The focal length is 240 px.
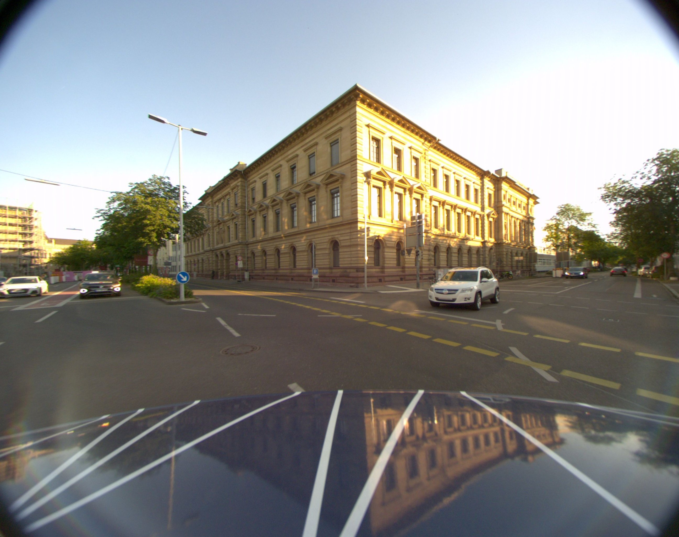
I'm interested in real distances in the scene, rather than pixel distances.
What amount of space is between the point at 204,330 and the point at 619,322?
41.0 feet

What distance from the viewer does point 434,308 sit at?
10239 millimetres

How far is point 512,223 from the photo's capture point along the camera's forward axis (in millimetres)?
43063

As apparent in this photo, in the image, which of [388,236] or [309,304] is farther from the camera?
[388,236]

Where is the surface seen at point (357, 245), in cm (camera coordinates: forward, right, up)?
(2134, 146, 230)

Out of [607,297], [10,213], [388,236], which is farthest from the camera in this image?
[10,213]

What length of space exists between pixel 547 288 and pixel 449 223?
14.9 metres

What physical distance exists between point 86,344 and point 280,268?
24.4 meters

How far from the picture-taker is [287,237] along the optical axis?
2793 cm

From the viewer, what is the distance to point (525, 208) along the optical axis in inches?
1904

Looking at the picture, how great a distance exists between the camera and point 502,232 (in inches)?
1554

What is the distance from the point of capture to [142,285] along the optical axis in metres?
18.6

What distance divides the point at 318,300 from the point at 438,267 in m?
20.5

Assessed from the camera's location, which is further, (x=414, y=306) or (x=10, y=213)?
(x=10, y=213)

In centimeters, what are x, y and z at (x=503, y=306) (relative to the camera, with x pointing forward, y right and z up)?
(1046, 714, -156)

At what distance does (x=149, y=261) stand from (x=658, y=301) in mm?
37378

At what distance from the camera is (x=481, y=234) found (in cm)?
3696

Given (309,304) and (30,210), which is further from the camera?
(30,210)

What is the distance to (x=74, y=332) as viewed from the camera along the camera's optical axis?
6719 mm

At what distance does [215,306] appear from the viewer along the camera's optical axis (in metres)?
11.5

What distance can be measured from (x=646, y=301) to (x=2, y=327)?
26705 mm

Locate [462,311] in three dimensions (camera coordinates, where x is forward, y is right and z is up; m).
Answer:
(9.38, 4.78, -1.58)

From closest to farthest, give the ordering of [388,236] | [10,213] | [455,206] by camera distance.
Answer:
[388,236], [455,206], [10,213]
